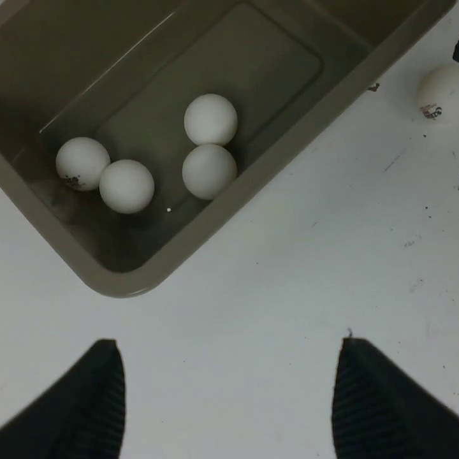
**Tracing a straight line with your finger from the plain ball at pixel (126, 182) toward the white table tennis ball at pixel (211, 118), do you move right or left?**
right

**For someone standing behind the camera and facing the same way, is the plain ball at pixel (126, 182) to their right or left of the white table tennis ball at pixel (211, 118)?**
left

